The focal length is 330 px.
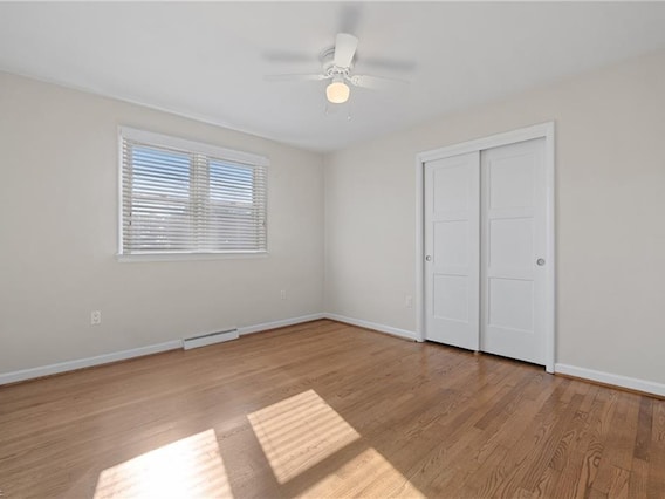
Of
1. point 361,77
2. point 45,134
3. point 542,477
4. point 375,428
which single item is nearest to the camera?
point 542,477

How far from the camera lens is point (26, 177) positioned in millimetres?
2810

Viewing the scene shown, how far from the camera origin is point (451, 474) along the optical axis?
160 centimetres

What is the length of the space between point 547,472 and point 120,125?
14.0ft

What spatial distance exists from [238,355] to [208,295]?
35.1 inches

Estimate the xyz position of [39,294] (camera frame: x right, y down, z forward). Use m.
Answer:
(-2.54, 0.39, 2.87)

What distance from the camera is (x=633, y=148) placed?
8.16 feet

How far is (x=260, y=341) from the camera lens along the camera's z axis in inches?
155

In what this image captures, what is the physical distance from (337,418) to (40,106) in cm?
356

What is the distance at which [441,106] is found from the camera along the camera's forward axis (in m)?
3.37

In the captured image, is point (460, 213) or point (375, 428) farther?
point (460, 213)

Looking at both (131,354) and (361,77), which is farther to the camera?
(131,354)

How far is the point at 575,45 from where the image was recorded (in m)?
2.32

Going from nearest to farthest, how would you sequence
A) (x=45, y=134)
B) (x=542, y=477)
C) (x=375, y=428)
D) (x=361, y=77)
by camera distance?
(x=542, y=477) < (x=375, y=428) < (x=361, y=77) < (x=45, y=134)

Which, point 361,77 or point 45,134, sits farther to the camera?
point 45,134

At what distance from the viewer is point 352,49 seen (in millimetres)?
2156

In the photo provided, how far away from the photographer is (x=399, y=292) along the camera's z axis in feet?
13.6

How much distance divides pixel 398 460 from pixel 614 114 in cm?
302

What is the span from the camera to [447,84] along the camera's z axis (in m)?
2.92

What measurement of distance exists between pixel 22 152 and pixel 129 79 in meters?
1.08

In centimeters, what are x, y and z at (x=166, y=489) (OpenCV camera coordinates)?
(-77, 111, 153)

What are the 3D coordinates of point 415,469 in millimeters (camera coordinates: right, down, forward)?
(418, 1111, 1647)

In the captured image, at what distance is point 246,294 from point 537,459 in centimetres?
341
